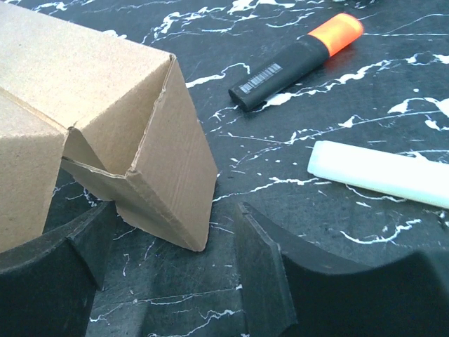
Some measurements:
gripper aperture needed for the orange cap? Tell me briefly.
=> 32 millimetres
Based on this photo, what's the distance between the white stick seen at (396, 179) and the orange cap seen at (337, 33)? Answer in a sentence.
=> My estimate is 119 millimetres.
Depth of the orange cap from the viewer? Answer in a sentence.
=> The depth is 218 millimetres.
